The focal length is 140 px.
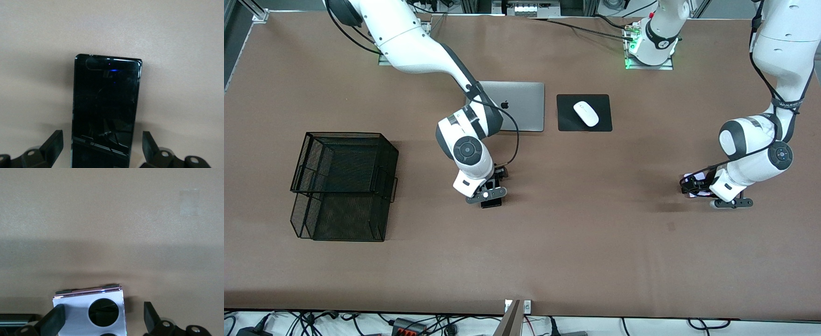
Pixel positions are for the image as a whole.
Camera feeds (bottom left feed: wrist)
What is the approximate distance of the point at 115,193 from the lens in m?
0.148

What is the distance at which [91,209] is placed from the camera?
0.147 metres

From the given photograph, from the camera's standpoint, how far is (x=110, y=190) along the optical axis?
0.482 ft

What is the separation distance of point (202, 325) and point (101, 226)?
17.8 centimetres

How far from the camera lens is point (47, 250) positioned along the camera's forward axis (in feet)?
0.485

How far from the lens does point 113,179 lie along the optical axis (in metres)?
0.146

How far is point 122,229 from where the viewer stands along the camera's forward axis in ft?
0.501

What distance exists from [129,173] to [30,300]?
0.179m

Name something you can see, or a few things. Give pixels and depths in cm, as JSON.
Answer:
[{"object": "squarish lilac-white phone", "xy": [92, 309], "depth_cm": 14.3}]

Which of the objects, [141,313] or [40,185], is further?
[141,313]

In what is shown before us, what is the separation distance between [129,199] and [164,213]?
1.71 inches

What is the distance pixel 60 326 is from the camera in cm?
14.0

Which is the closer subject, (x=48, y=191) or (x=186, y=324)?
(x=48, y=191)

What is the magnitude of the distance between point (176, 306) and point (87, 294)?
0.364 feet

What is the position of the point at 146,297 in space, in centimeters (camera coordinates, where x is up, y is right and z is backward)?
(-5.3, 4.0, -16.3)

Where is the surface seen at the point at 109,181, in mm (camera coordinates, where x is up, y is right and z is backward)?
(78, -4, -145)

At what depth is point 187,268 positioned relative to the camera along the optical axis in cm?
16.4
